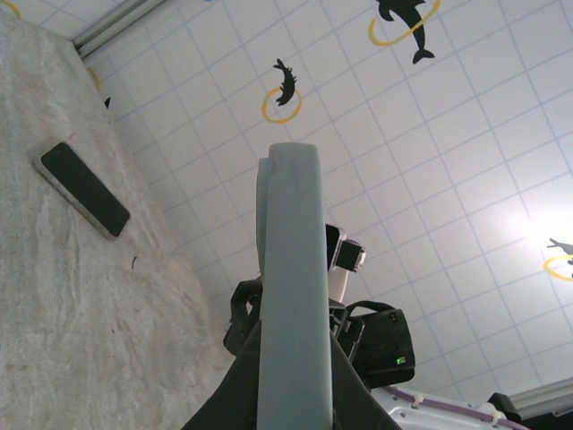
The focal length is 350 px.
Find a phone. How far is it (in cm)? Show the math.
Position in the image: (58, 165)
Edge pixels: (46, 151), (123, 228)
Size in the image = sqrt((123 - 46)^2 + (228 - 151)^2) = 109 px
Actual size ≈ 14.4 cm
Depth = focal length * actual size / size in the image = 350 * 14.4 / 109 = 46.2 cm
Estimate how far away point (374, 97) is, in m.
0.651
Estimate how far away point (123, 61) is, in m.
0.707
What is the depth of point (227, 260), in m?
0.753
